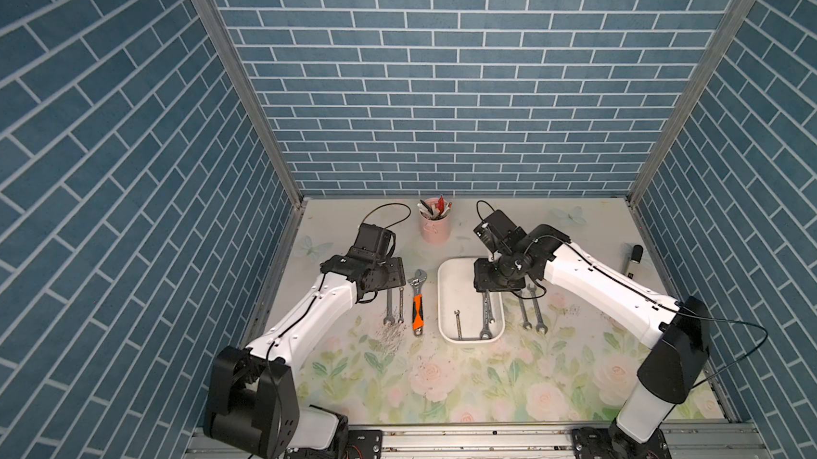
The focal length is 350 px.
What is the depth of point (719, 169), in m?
0.883
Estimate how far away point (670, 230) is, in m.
1.082
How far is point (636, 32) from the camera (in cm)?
85.5
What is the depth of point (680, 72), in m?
0.933
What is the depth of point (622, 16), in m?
0.824
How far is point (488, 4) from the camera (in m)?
0.802
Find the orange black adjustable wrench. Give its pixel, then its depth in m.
(420, 276), 1.019 m
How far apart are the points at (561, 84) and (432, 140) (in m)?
0.399
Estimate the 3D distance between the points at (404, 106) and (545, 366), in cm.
78.7
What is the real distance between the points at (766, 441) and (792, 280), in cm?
36.6
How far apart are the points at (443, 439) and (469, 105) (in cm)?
84.3
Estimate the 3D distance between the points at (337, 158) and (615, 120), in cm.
86.0
